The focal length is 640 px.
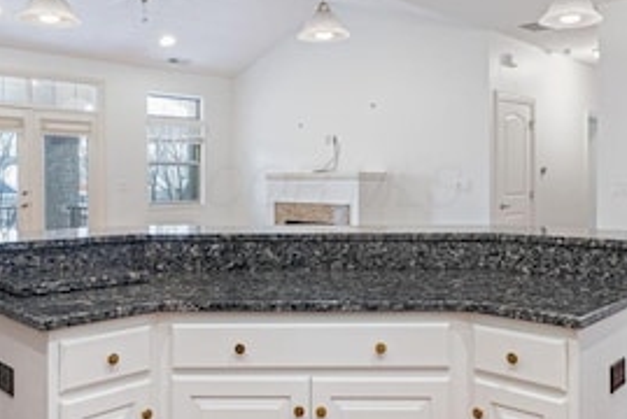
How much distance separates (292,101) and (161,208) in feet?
7.30

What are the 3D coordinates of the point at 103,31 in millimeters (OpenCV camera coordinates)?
(-2306, -1970, 6964)

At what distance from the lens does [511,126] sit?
6851 millimetres

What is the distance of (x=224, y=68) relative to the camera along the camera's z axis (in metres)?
8.62

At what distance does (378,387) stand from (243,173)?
715cm

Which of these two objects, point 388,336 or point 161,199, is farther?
point 161,199

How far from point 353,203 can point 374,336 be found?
17.2 feet

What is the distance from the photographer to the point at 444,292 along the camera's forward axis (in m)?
1.91

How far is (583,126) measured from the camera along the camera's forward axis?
8.38 metres

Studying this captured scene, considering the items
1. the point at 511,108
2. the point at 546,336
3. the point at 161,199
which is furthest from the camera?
the point at 161,199

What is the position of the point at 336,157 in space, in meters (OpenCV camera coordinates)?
(0.28, -0.63, 7.59)

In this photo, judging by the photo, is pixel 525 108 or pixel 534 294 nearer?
pixel 534 294

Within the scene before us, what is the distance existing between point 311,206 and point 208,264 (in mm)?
5111

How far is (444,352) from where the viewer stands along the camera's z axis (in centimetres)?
181

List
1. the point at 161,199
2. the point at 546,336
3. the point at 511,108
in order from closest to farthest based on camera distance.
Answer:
the point at 546,336, the point at 511,108, the point at 161,199

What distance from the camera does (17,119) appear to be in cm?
699

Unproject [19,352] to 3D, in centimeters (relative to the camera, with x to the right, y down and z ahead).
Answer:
(-78, 38, 172)

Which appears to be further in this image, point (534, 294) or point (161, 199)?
point (161, 199)

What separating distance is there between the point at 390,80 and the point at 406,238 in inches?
201

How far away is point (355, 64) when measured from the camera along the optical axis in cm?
743

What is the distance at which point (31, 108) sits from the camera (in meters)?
7.09

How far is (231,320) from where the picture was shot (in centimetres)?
181

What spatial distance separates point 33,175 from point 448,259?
609cm
